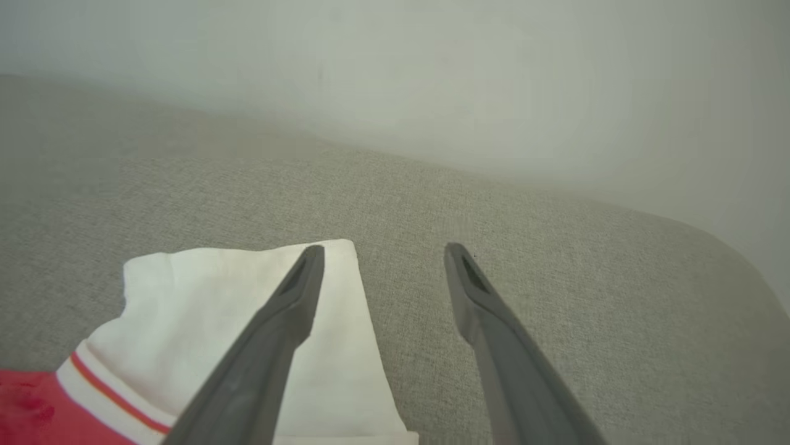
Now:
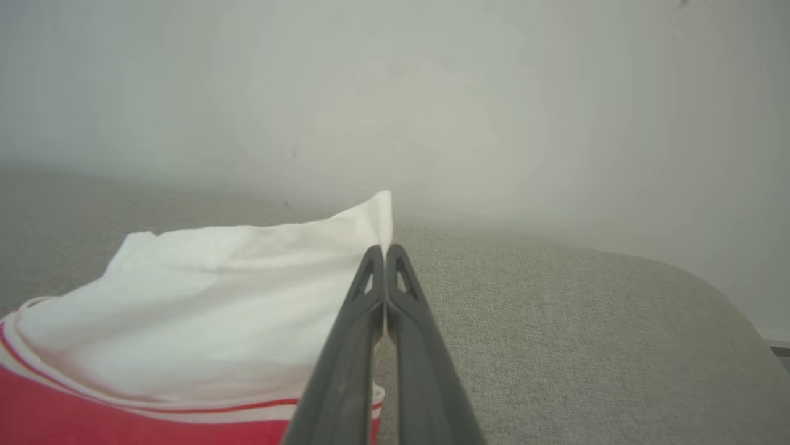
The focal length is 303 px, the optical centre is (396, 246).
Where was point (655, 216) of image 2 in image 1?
[693, 180]
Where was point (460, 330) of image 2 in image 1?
[487, 269]
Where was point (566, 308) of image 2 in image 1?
[596, 259]
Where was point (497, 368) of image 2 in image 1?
[523, 307]
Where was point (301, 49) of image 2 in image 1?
out of view
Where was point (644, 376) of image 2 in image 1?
[668, 331]
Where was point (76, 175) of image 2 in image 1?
[89, 88]
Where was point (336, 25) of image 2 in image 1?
out of view
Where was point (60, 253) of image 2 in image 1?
[78, 159]
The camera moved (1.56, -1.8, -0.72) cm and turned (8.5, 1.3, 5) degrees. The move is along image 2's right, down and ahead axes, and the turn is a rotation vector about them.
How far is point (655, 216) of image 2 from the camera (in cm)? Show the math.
In image 1: (693, 180)
Lens distortion: too large to triangulate
Estimated depth ≈ 38.3 cm
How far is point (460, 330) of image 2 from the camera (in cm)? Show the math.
In image 1: (487, 269)
Lens distortion: small
Corrected for the turn = (487, 269) rotated by (-8.5, -1.3, -5) degrees = (485, 307)
Disparity in x = 485 - 460 = 25 px
Pixels from centre = 485 - 396 = 89 px
Depth = (focal length * move right - pixels from centre * move ahead) / disparity = (303 * 1.56 - 89 * (-0.72)) / 25 = (472.68 - (-64.08)) / 25 = 536.76 / 25 = 21.5 cm
